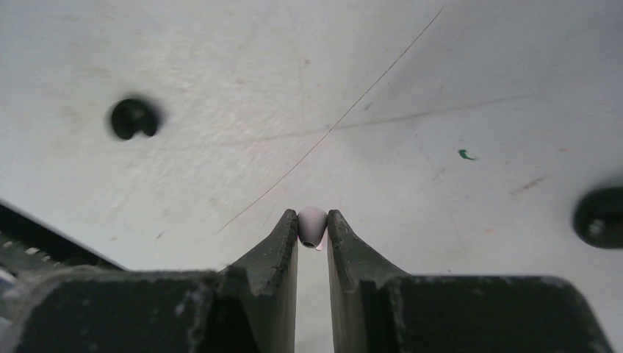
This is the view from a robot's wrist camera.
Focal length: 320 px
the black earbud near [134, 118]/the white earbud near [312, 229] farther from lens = black earbud
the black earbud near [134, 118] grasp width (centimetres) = 2.6
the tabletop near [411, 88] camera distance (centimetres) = 16.2
